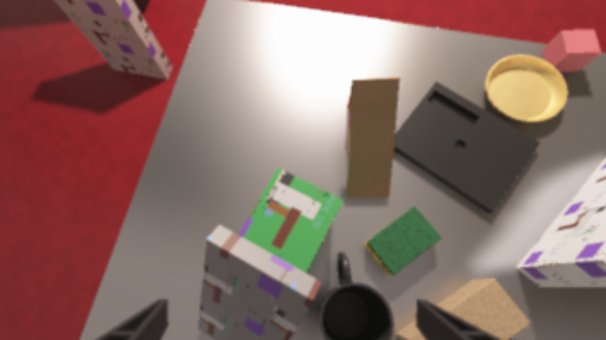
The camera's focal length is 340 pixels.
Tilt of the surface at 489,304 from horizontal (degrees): 0
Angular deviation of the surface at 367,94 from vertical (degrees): 52
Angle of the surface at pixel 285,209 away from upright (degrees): 90
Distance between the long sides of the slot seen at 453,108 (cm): 2.3
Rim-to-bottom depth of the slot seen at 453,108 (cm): 1.0
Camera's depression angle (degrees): 71
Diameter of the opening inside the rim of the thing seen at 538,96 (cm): 11.1
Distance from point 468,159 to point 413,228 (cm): 14.2
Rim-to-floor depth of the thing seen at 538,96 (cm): 1.5
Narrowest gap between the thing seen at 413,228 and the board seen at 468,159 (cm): 6.7
